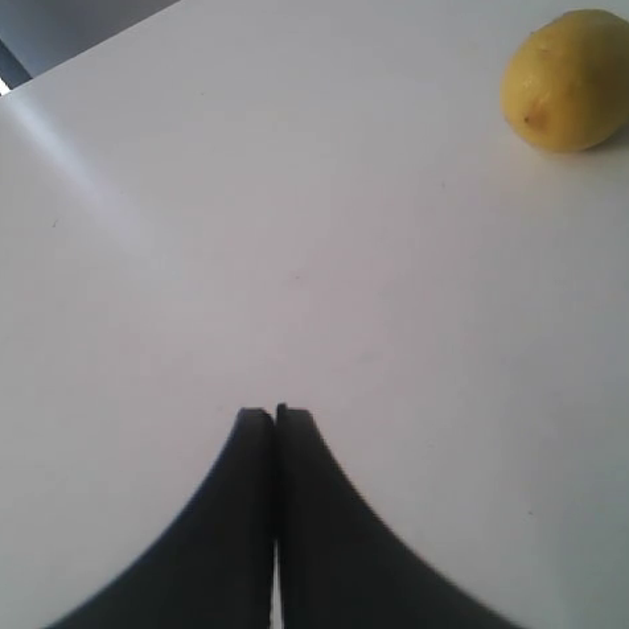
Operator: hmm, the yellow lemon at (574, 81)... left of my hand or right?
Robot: It's right for the yellow lemon at (574, 81).
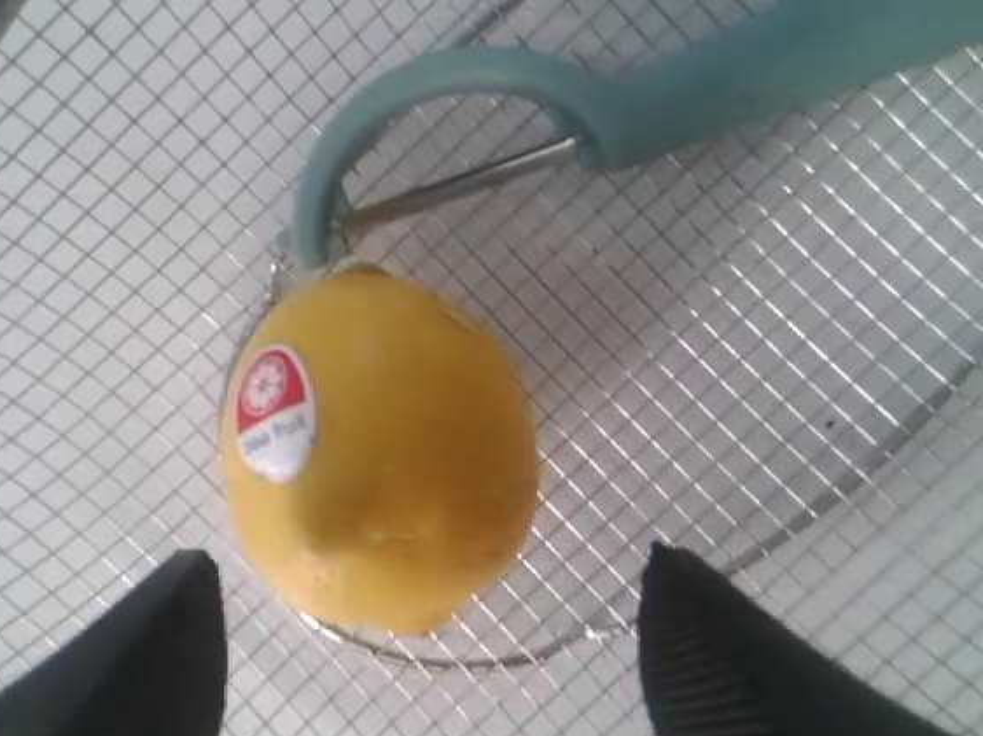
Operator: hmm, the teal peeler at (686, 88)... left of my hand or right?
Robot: It's right for the teal peeler at (686, 88).
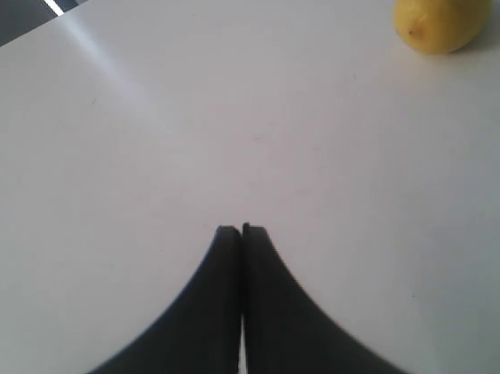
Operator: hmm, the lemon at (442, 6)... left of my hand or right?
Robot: It's right for the lemon at (442, 6).
